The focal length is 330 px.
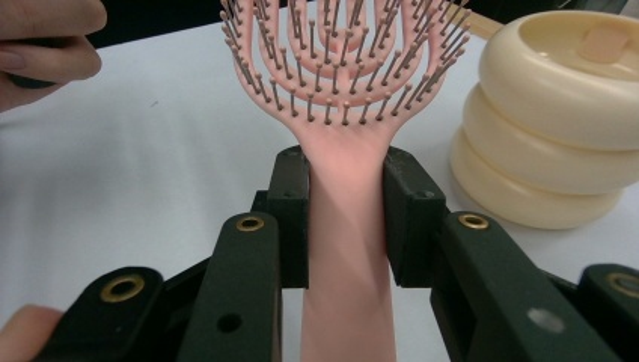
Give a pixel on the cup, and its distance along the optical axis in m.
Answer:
(558, 113), 0.148 m

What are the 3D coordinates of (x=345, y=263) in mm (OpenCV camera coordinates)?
(8, 23, 92)

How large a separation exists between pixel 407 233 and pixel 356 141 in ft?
0.104

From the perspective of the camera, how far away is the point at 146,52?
0.381 metres

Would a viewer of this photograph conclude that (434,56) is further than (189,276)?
Yes

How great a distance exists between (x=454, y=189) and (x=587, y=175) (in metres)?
0.077

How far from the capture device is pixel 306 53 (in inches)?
3.72

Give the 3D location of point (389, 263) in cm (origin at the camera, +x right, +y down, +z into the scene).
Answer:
(2.1, 2.4, 9.6)

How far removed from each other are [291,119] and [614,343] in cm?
8.4

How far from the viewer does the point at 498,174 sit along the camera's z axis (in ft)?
0.633

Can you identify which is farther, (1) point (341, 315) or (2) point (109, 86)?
(2) point (109, 86)

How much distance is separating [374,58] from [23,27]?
0.162 meters

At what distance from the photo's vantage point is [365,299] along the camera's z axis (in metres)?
0.092

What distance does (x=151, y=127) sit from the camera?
285 millimetres

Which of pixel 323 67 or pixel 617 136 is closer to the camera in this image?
pixel 323 67

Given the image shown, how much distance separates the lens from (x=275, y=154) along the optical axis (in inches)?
10.15

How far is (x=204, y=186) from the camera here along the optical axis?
9.34 inches

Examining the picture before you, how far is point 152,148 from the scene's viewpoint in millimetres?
266
